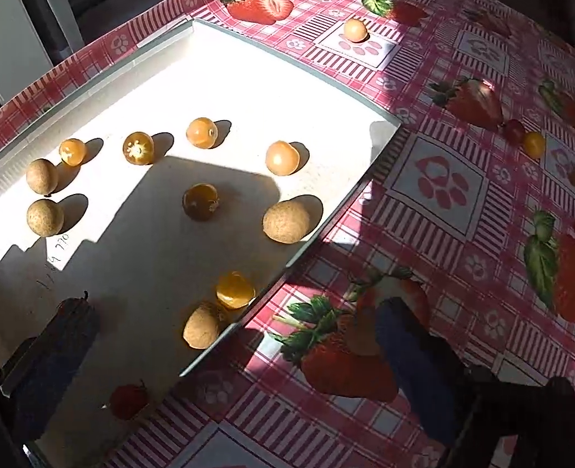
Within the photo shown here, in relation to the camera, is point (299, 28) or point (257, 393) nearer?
point (257, 393)

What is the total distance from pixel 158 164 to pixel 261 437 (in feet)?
0.599

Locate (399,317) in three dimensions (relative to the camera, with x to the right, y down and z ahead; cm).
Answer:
(3.5, 2.6, 9.9)

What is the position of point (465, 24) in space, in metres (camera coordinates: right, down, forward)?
(0.257, -0.270, 0.354)

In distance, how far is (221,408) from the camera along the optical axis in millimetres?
160

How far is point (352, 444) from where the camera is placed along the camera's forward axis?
0.508 feet

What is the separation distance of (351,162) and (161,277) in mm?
145

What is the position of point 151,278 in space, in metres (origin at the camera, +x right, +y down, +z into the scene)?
(-0.077, 0.027, 0.183)

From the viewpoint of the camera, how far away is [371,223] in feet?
0.700

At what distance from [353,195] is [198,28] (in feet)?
0.671

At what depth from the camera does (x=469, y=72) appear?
298mm

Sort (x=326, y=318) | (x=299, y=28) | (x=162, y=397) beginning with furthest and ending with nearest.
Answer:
(x=299, y=28) > (x=326, y=318) > (x=162, y=397)

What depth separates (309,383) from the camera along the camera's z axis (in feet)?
0.555

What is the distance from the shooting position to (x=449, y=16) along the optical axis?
358 mm

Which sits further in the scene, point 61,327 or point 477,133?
point 477,133

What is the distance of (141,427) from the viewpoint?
150 millimetres

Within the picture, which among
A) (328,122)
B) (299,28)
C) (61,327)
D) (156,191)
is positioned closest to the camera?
(61,327)

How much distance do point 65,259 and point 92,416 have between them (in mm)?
99

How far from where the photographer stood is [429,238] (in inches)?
8.28

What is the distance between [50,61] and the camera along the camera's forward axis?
0.987 m

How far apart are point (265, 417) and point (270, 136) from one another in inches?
7.10

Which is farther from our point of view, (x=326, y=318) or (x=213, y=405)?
(x=326, y=318)

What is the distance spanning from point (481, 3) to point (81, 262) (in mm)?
640
